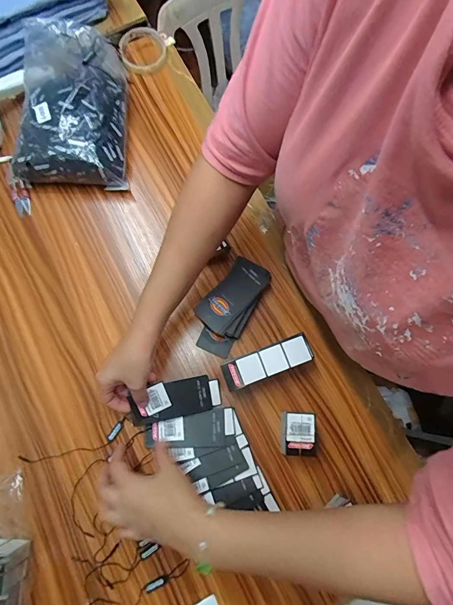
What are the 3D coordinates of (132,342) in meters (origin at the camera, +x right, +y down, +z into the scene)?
(-0.108, 0.045, 0.395)

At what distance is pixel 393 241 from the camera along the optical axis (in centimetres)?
22.8

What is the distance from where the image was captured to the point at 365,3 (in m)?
0.188

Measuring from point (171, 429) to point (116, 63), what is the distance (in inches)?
23.33

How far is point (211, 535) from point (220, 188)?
1.107ft

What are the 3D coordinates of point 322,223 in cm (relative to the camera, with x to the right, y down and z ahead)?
(8.0, -6.6, 28.7)

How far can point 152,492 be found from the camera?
34.6cm

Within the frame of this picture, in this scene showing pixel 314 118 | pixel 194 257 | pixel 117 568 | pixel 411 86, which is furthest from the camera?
pixel 117 568

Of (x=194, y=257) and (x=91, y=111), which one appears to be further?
(x=91, y=111)

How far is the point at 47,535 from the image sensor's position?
17.47 inches

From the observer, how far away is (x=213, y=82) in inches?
38.05

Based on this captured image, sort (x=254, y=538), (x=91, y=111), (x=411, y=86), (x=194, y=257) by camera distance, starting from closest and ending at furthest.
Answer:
1. (x=411, y=86)
2. (x=254, y=538)
3. (x=194, y=257)
4. (x=91, y=111)

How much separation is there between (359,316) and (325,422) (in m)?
0.260

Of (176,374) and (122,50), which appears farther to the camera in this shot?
(122,50)

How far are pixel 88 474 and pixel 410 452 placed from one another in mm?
441

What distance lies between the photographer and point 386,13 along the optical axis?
0.183 metres

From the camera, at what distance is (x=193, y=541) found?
0.307m

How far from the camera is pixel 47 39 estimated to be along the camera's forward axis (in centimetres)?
56.5

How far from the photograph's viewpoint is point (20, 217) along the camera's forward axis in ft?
1.788

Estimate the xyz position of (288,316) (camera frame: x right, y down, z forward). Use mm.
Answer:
(93, 21, 518)

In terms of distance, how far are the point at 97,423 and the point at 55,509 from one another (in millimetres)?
116

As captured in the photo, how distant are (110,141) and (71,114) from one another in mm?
61
